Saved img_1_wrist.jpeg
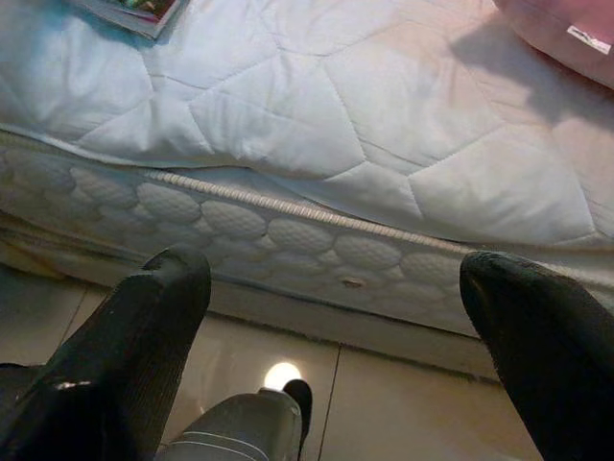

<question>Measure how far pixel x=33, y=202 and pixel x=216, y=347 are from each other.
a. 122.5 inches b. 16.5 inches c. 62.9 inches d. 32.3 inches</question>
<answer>b</answer>
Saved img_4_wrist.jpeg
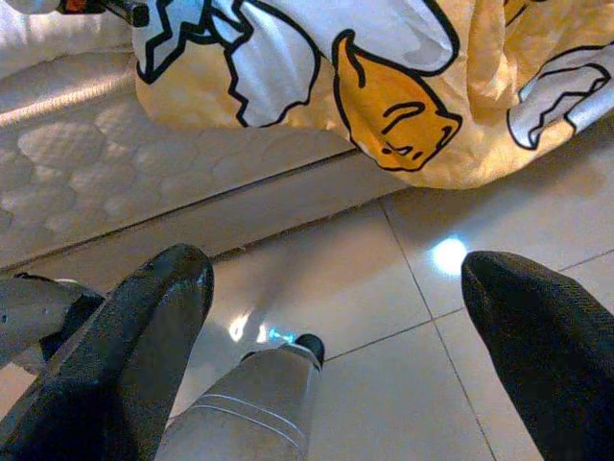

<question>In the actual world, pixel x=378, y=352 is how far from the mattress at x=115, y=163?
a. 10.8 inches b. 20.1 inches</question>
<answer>b</answer>
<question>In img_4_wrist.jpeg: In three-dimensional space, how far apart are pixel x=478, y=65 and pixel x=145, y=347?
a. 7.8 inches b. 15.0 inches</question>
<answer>b</answer>
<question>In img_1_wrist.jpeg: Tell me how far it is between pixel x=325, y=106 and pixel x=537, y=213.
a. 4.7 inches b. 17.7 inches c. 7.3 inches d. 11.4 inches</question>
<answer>c</answer>
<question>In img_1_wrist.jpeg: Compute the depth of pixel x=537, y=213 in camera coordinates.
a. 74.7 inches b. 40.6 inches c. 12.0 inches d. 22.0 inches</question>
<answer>c</answer>
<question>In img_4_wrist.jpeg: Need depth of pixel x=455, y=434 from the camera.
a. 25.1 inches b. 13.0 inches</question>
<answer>a</answer>
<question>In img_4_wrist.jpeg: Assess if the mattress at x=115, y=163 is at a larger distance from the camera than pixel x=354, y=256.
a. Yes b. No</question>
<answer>b</answer>
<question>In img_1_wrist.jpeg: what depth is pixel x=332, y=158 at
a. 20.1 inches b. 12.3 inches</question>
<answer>b</answer>
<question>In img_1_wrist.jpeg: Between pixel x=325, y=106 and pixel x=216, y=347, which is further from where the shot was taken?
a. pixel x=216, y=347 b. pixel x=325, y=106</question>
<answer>a</answer>
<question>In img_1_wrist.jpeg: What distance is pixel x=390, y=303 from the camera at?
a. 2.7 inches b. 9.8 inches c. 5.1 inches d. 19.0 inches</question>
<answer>d</answer>
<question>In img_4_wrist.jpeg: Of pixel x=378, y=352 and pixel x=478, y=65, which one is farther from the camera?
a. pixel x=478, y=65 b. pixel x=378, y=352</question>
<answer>b</answer>
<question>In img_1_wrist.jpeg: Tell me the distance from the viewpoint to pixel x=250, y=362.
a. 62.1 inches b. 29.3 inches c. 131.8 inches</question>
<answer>b</answer>
